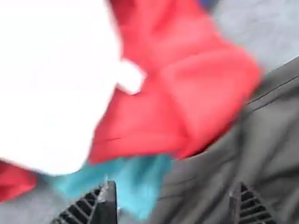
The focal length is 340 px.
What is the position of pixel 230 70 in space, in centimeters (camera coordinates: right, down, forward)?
(4.3, -2.2, 18.5)

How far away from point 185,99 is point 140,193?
0.07m

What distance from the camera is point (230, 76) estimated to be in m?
0.19

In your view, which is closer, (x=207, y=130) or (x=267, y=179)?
(x=207, y=130)

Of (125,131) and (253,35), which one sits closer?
(125,131)

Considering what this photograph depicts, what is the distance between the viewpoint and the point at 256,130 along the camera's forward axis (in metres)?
0.21

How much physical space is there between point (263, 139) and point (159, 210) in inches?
3.03

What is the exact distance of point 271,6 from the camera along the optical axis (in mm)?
255

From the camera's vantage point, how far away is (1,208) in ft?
0.69

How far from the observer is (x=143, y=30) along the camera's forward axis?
7.28 inches

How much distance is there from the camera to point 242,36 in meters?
0.25

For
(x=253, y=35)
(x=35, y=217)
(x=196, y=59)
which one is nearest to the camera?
(x=196, y=59)

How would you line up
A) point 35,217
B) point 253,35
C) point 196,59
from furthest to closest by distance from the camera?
1. point 253,35
2. point 35,217
3. point 196,59

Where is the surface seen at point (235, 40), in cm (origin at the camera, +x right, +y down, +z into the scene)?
(6.1, -5.0, 24.8)

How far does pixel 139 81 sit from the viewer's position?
0.584 ft

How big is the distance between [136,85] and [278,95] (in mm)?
101

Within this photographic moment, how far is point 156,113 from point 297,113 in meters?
0.10

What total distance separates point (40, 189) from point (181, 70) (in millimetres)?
120

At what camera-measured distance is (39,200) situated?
0.21m

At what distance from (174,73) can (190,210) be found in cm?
8.7

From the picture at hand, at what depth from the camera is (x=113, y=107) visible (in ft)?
0.59

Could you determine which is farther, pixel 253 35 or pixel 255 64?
pixel 253 35

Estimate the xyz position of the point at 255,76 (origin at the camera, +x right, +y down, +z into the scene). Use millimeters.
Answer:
(59, -20, 194)
